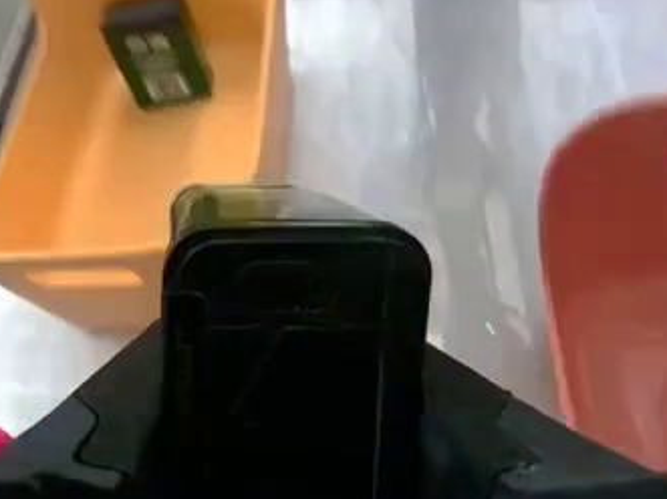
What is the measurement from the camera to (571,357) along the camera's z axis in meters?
0.344

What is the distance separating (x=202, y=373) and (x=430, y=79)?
42.0cm

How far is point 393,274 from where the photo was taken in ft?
0.254

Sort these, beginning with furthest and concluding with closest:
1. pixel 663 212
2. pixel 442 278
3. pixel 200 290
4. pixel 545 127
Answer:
pixel 545 127, pixel 442 278, pixel 663 212, pixel 200 290

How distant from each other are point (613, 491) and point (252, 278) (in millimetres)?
40

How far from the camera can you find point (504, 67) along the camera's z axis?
0.462 meters

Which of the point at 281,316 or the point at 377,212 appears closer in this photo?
the point at 281,316

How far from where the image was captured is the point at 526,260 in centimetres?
38.4

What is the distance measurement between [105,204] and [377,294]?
1.323 ft

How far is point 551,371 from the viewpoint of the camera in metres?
0.351

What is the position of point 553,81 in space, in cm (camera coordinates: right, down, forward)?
(13.9, -10.9, 45.0)

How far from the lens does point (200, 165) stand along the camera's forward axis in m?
0.448

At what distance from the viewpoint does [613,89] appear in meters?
0.439

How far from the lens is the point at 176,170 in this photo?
0.450 meters

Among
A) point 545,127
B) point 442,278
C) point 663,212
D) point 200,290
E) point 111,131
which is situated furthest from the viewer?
point 111,131

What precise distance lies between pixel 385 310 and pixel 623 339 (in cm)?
30.6

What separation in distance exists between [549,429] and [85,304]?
31.1cm

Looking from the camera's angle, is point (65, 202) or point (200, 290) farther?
point (65, 202)

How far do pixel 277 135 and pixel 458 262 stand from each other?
0.126 meters

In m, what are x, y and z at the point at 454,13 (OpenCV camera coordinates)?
(0.086, -0.174, 0.496)

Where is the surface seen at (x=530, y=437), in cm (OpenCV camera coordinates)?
(1.9, 1.9, 7.1)

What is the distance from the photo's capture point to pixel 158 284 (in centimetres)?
30.8

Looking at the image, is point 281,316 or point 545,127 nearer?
point 281,316
